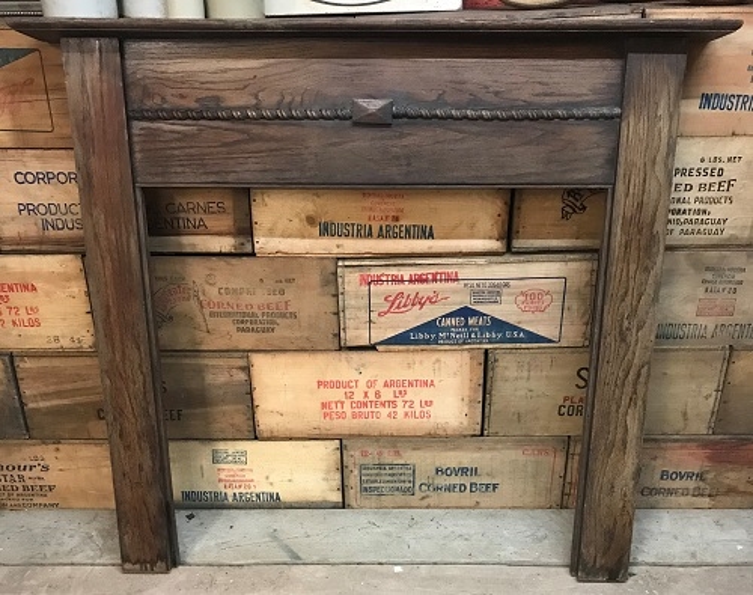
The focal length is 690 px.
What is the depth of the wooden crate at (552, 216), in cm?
150.0
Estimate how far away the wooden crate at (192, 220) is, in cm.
151.6
